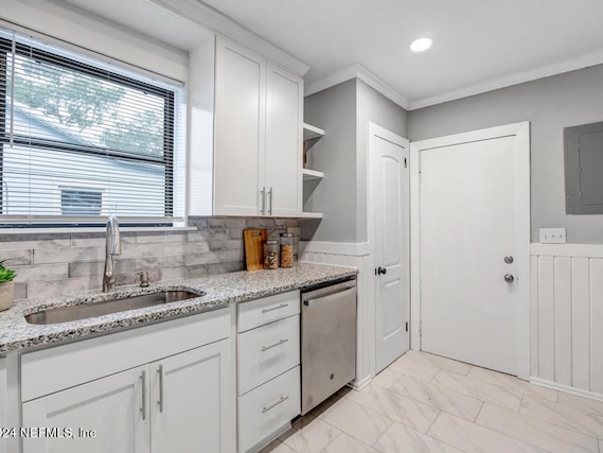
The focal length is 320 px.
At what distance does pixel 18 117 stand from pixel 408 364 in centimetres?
315

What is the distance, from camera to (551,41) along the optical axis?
2043mm

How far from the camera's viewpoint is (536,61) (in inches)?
89.8

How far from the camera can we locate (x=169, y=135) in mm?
2120

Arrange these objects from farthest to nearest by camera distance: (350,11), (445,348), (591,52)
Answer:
(445,348)
(591,52)
(350,11)

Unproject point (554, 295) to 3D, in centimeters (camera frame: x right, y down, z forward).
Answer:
(193, 53, 233)

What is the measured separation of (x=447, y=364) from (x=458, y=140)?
2.00 metres

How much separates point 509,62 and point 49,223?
124 inches

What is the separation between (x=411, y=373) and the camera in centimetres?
262

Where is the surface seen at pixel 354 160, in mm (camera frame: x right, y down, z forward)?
(416, -512, 2450)

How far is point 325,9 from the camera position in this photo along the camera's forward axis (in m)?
1.80

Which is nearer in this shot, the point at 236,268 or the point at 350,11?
the point at 350,11

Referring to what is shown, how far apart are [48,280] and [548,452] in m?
2.78

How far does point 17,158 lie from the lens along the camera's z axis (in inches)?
61.7

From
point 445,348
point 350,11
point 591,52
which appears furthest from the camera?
point 445,348

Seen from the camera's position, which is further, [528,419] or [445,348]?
[445,348]

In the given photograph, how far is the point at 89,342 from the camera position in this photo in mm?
1168

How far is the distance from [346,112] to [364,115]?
15 centimetres

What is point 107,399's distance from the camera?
1.21 metres

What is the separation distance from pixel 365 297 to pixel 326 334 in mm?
514

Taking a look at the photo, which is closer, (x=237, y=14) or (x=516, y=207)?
(x=237, y=14)

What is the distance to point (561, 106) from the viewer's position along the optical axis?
7.62 feet

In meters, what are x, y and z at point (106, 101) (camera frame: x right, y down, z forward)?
(-1.11, -0.71, 1.84)
